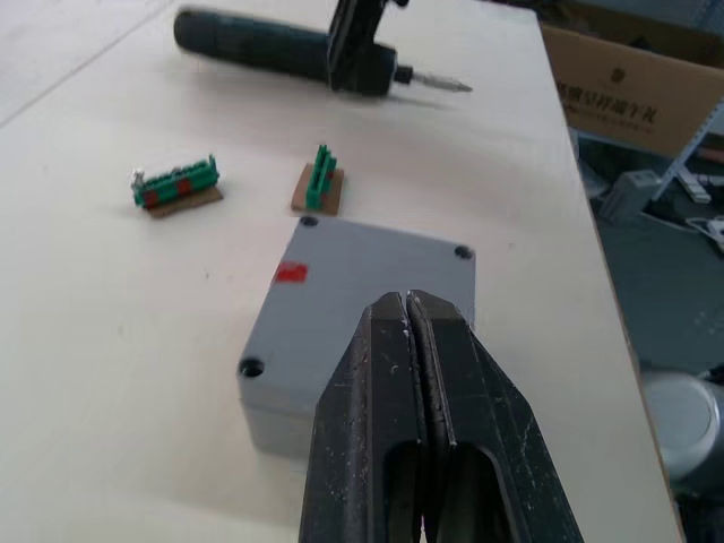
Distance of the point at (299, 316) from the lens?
around 15.3 centimeters

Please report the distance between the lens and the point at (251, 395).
around 13.9 centimeters

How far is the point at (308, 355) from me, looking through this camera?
around 14.3 centimeters

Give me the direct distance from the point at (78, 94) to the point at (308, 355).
around 31.0 centimeters

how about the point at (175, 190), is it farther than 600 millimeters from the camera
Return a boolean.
false

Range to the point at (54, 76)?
around 34.0 centimeters

